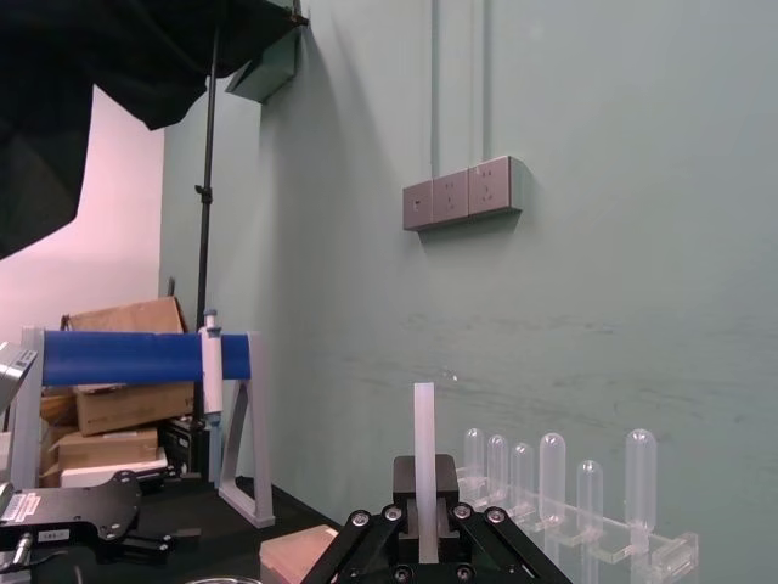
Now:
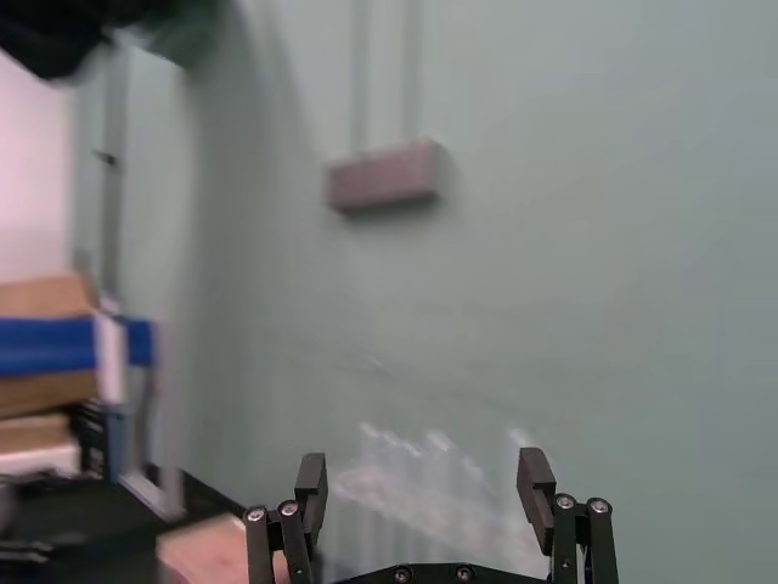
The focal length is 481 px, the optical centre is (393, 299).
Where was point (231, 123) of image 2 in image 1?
[310, 154]
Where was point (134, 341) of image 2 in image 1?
[226, 355]
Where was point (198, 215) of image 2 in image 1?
[279, 242]
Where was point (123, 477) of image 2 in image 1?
[219, 487]
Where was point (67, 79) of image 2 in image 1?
[172, 126]
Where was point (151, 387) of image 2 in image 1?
[240, 403]
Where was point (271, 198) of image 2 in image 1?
[348, 222]
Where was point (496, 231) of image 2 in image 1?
[579, 244]
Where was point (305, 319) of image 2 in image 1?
[383, 338]
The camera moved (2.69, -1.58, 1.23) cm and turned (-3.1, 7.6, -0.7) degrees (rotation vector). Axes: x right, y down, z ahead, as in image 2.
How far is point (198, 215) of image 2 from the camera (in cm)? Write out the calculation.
Same point in image 1: (279, 242)
Lens distortion: small
Without the rotation = (279, 242) rotated by (3.1, -7.6, 0.7) degrees = (209, 211)
Disparity in x = 209 - 198 = 11 px
Pixels from centre = 209 - 393 = -184 px
Depth = (focal length * move right - pixels from centre * move ahead) / disparity = (481 * 2.69 - (-184) * 1.23) / 11 = (1293.89 - (-226.32)) / 11 = 1520.21 / 11 = 138.2 cm
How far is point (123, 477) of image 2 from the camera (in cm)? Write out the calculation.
Same point in image 1: (219, 487)
Lens distortion: small
Without the rotation = (219, 487) rotated by (3.1, -7.6, 0.7) degrees = (145, 465)
Disparity in x = 145 - 123 = 22 px
Pixels from centre = 145 - 393 = -248 px
Depth = (focal length * move right - pixels from centre * move ahead) / disparity = (481 * 2.69 - (-248) * 1.23) / 22 = (1293.89 - (-305.04)) / 22 = 1598.93 / 22 = 72.7 cm
